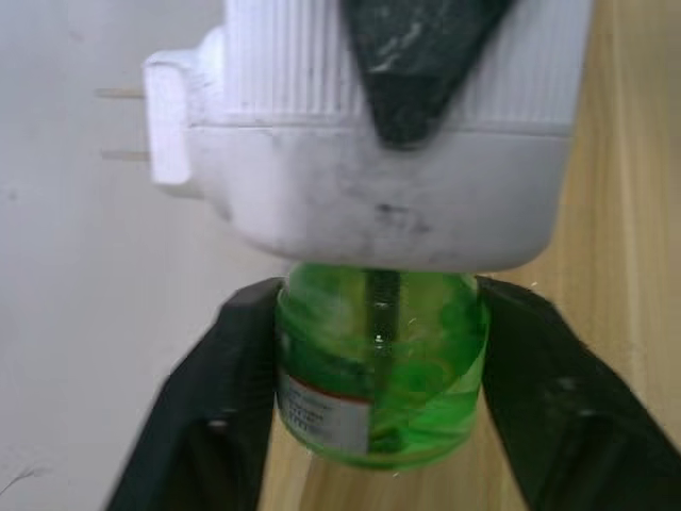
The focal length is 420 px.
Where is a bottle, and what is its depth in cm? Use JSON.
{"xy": [381, 346], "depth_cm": 7.1}
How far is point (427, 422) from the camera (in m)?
0.073
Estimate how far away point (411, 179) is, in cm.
5.4
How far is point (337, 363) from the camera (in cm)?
7.2
